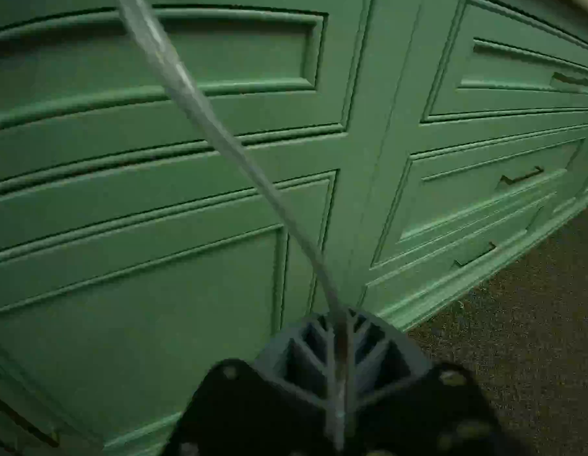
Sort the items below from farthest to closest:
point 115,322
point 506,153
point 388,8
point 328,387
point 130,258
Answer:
point 506,153, point 115,322, point 130,258, point 388,8, point 328,387

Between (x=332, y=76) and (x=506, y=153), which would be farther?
(x=506, y=153)

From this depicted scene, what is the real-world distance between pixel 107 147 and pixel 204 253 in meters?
0.131

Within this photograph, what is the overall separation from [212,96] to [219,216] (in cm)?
10.3

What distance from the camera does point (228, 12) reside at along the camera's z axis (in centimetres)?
18.1

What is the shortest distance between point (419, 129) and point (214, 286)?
0.282m

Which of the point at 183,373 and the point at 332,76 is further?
the point at 183,373

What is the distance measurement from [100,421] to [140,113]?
0.416 m

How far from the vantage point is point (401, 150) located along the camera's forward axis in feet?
1.127

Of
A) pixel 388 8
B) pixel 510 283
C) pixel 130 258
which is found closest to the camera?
pixel 388 8

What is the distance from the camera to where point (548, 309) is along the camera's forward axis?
85.7 centimetres

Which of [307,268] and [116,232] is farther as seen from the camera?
[307,268]

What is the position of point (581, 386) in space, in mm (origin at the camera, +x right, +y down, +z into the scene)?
(766, 440, 659)

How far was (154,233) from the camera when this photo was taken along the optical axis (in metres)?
0.259

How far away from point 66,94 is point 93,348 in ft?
0.811

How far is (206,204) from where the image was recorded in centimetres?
26.5

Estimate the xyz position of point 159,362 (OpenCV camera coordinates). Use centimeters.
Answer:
(-16.3, 16.0, 37.9)

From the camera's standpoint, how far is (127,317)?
0.305 m

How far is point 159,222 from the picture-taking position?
254 millimetres

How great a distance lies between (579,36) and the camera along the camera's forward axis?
37.1 centimetres

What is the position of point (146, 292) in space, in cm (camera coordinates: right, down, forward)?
(-13.7, 5.9, 29.7)

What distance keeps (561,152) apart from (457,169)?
0.484m

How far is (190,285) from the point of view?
1.050ft
